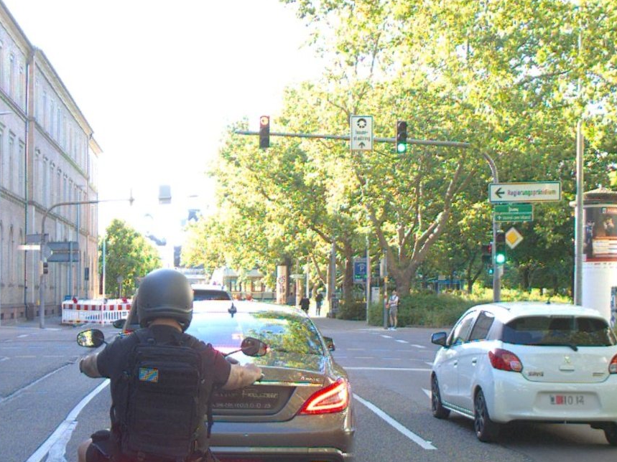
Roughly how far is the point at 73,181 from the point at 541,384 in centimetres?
6961

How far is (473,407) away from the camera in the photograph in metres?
13.2

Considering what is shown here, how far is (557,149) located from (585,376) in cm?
4171

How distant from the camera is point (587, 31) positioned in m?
26.2

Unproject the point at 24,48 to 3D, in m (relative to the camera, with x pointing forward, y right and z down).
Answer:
(58.34, -14.41, -8.85)

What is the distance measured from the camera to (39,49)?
196 feet

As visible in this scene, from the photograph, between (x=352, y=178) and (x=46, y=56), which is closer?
(x=352, y=178)

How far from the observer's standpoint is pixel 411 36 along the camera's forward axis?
78.8ft

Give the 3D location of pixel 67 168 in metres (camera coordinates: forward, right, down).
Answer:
(75.59, -15.87, -3.91)

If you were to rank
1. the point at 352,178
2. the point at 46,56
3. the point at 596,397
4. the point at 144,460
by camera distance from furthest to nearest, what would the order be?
1. the point at 46,56
2. the point at 352,178
3. the point at 596,397
4. the point at 144,460

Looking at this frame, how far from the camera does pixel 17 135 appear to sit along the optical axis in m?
56.3

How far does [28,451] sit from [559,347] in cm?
541

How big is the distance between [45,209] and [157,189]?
47.7ft

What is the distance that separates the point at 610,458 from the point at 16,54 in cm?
4949

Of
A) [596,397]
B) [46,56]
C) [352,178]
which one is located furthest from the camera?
[46,56]

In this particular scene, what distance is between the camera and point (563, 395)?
11739 mm

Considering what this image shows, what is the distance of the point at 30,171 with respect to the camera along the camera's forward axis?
59996 mm

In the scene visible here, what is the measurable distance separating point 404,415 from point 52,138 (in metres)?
57.5

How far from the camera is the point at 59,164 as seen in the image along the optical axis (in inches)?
2818

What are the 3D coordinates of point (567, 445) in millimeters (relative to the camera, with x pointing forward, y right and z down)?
(12252, 2697, 2145)

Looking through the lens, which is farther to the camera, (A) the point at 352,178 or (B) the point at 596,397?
(A) the point at 352,178

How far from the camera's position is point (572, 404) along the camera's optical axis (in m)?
11.8

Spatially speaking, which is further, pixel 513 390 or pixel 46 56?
pixel 46 56
